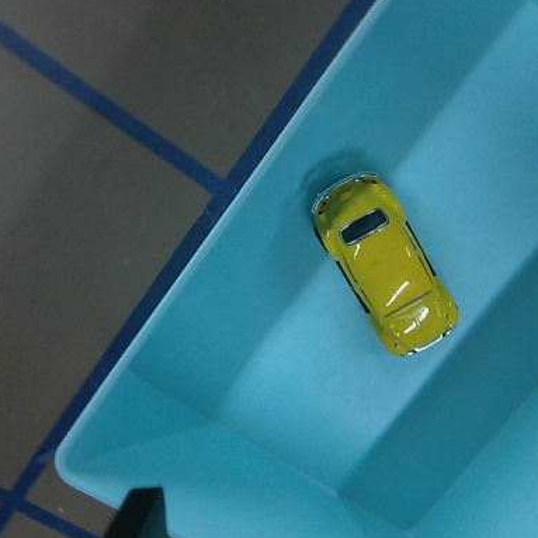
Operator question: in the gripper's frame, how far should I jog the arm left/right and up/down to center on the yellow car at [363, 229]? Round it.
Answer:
Move the gripper 2 cm right and 5 cm up.
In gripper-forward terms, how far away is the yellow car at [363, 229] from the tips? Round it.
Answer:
Roughly 20 cm ahead of the tips.
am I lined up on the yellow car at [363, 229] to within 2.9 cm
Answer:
no
